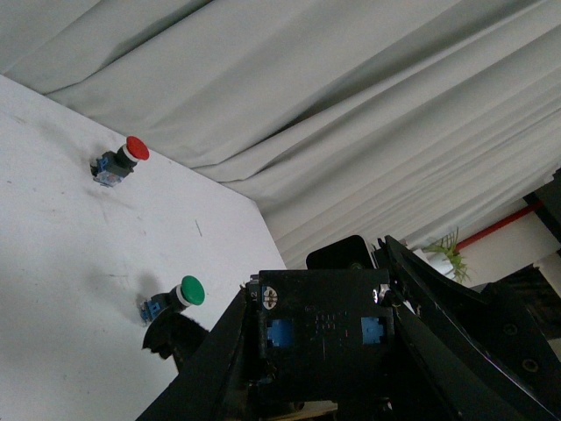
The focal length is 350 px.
**Depth comparison between the spot at 120,366 and the spot at 279,46: which is farther?**
the spot at 279,46

**Camera distance of the spot at 149,108, in cm?**
roughly 55.6 cm

**Ranking the spot at 172,251 and the spot at 13,331 by distance from the camera, which comes out farther?**
the spot at 172,251

**Is the spot at 418,110 or the spot at 28,226 the nearer one?**
the spot at 28,226

**Can you measure the spot at 13,331 to the spot at 149,108, in cm?**
roughly 37.9 cm

